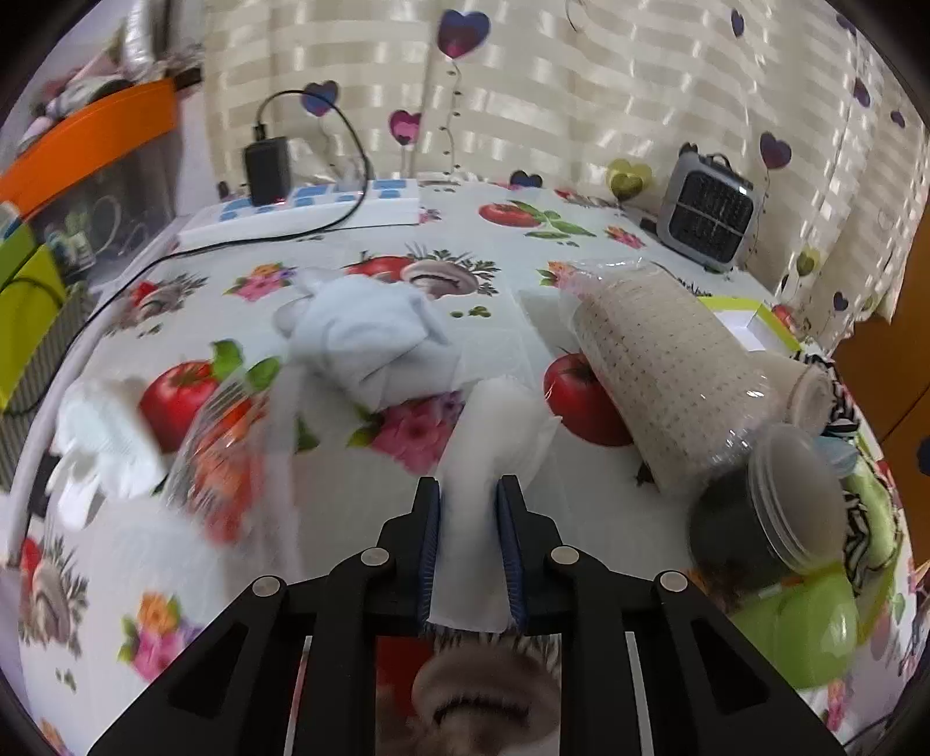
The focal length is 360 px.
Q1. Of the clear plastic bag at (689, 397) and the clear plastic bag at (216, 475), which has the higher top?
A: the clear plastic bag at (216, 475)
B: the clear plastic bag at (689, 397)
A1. B

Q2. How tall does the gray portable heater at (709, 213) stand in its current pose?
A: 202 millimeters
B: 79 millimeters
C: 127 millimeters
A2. C

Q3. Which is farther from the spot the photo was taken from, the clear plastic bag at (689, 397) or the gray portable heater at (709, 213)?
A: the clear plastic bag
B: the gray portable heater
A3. B

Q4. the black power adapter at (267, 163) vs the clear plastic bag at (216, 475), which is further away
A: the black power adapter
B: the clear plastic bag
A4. A

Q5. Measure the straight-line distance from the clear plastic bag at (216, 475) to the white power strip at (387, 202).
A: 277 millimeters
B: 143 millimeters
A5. A

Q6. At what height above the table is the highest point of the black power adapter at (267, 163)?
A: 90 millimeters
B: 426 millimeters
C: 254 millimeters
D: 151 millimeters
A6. A

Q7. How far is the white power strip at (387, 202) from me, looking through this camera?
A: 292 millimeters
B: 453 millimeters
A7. A

